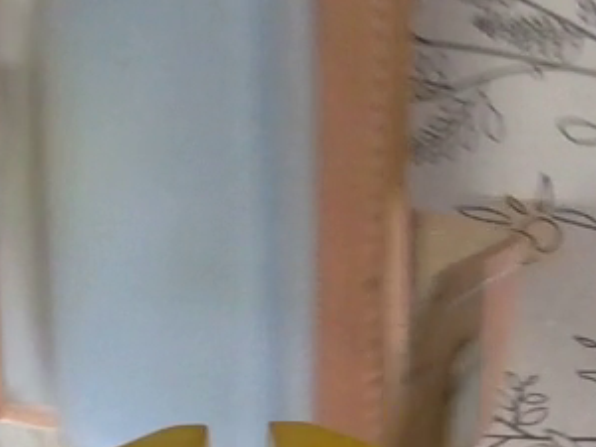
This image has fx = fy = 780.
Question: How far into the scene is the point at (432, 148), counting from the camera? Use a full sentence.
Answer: The estimated depth of the point at (432, 148) from the camera is 12.0 centimeters.

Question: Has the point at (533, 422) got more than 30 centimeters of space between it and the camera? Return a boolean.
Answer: False

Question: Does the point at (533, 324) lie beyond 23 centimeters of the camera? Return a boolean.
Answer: False

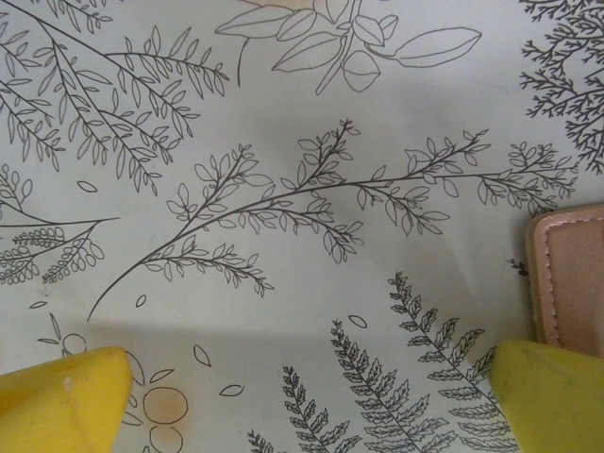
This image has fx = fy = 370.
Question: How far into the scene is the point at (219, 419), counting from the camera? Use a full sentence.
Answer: The estimated depth of the point at (219, 419) from the camera is 10.0 centimeters.

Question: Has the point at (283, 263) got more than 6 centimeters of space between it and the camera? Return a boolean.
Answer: True

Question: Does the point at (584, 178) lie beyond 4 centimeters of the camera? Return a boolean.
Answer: True

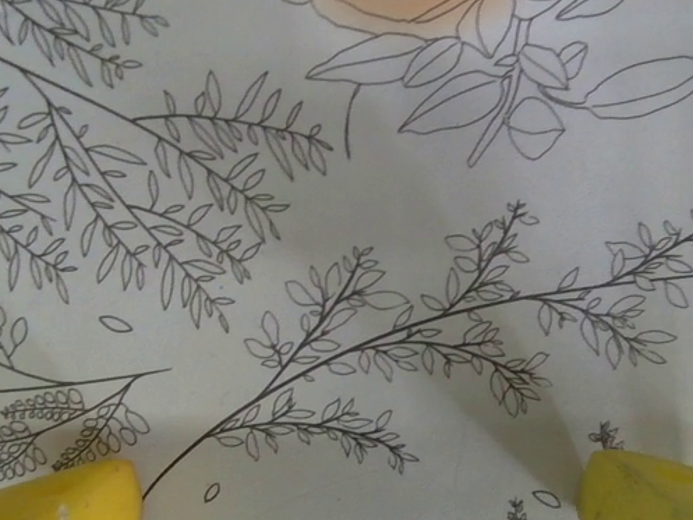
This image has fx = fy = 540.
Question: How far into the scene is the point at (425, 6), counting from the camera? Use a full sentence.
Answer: The estimated depth of the point at (425, 6) from the camera is 8.9 centimeters.

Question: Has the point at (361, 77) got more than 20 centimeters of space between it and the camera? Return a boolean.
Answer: False

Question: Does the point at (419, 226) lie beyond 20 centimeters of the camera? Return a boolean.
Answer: False

